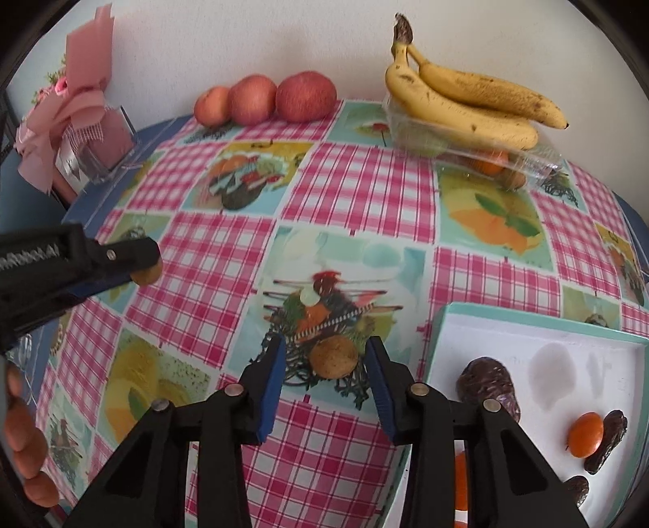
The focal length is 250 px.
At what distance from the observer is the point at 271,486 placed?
114 millimetres

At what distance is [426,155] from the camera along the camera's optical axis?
210 mm

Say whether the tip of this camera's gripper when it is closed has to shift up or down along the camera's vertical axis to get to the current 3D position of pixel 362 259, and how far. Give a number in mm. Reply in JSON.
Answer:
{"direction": "up", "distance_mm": 51}

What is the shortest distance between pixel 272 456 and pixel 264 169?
0.247 m

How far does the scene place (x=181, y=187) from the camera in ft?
0.794

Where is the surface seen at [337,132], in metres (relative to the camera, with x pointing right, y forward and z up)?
(0.017, 0.260, 0.176)

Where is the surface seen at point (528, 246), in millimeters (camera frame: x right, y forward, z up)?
(175, 158, 28)

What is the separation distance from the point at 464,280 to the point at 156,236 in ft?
0.937

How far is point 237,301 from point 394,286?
4.40 inches

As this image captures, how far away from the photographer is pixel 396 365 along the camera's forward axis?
0.093 m

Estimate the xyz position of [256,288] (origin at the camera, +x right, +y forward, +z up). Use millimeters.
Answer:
(-48, 177, -6)

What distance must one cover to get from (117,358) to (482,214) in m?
0.350

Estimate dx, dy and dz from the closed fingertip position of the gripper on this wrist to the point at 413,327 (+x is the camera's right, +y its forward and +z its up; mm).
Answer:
(57, 22, 6)

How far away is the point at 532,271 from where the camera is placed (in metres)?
0.147

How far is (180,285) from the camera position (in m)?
0.186

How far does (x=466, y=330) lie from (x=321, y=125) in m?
0.279

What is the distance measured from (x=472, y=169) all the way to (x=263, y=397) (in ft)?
0.860

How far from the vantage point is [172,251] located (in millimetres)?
204

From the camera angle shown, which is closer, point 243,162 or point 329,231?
point 329,231

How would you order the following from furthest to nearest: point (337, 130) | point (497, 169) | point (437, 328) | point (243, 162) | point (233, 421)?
point (337, 130) > point (243, 162) > point (497, 169) > point (437, 328) > point (233, 421)

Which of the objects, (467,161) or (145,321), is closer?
(145,321)

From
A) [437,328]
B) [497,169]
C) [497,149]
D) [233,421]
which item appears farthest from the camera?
[497,169]

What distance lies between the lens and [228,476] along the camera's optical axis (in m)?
0.043

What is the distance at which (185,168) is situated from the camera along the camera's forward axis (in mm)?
260

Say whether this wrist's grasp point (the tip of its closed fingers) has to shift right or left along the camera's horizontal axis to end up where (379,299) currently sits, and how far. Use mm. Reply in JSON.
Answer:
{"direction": "right", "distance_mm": 36}

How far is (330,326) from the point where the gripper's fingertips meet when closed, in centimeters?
3.0
